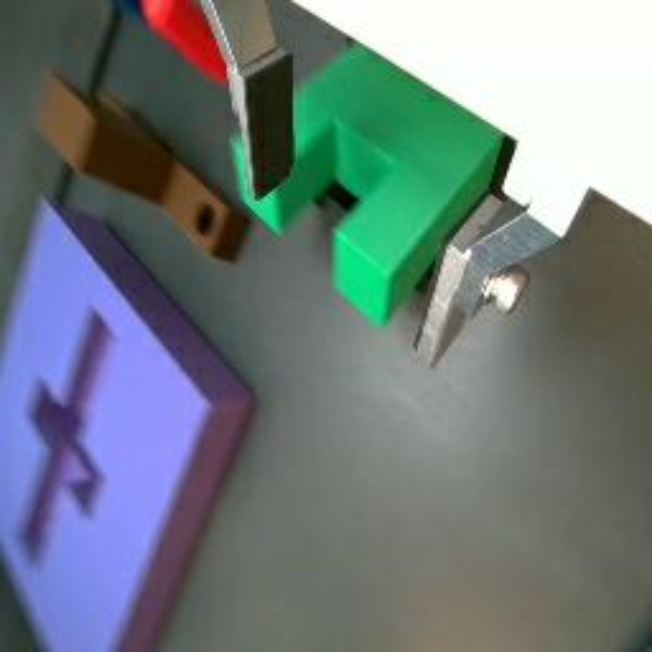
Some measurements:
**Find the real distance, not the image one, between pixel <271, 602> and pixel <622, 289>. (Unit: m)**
0.273 meters

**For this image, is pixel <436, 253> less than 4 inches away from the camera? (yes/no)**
no

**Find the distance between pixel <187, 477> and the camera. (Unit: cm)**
27.7 centimeters

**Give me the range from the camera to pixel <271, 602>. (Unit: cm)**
29.6 centimeters

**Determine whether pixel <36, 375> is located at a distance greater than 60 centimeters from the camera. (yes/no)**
no

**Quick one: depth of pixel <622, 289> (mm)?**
206 millimeters

